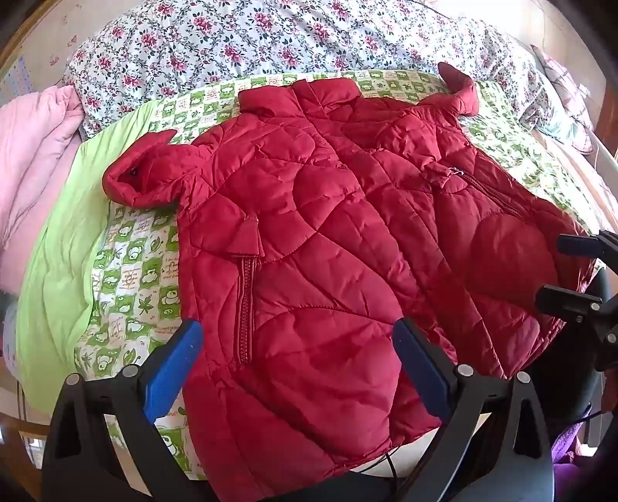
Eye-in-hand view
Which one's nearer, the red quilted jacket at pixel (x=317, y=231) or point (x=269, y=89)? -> The red quilted jacket at pixel (x=317, y=231) is nearer.
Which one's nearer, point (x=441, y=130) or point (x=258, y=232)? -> Point (x=258, y=232) is nearer.
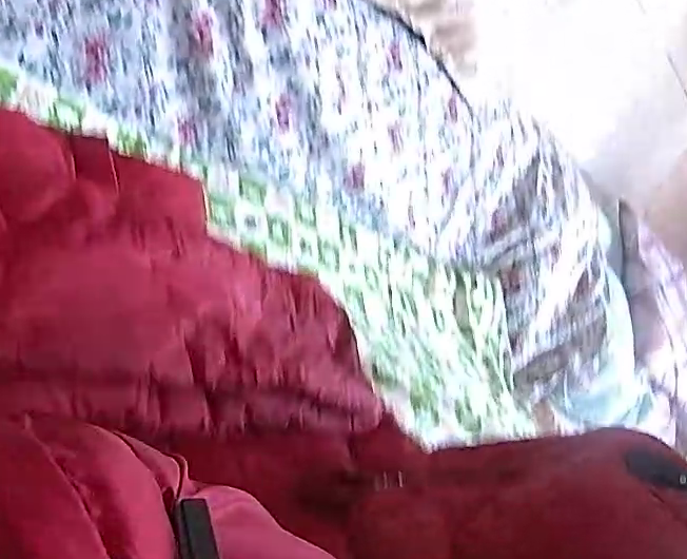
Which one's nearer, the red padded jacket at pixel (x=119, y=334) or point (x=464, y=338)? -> The red padded jacket at pixel (x=119, y=334) is nearer.
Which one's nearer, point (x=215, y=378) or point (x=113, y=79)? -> Point (x=215, y=378) is nearer.
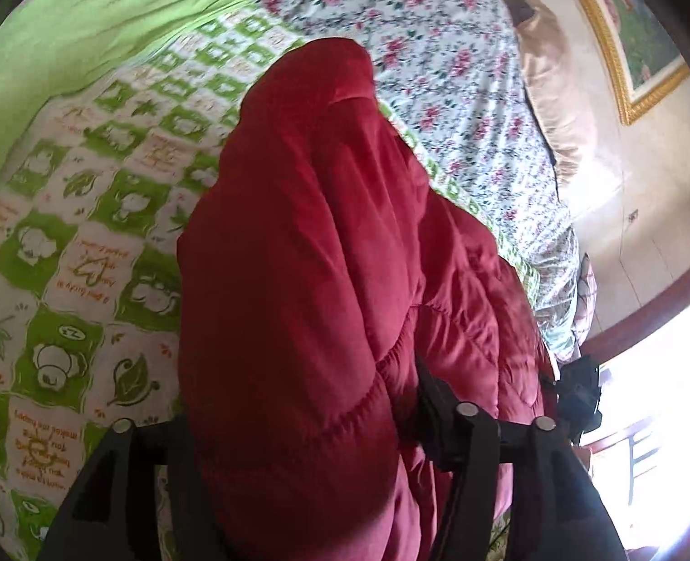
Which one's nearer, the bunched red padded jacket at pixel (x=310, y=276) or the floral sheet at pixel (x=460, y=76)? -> The bunched red padded jacket is nearer.
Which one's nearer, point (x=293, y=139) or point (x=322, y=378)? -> Point (x=322, y=378) is nearer.
